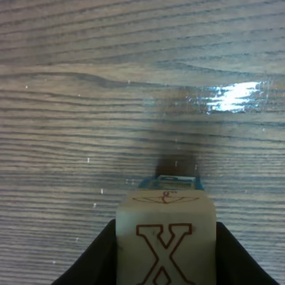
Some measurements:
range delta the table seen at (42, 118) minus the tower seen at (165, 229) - 10.3 cm
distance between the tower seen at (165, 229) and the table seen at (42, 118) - 13.5 cm
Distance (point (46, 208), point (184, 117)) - 11.4 cm
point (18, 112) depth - 18.7 cm
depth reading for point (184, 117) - 16.4 cm
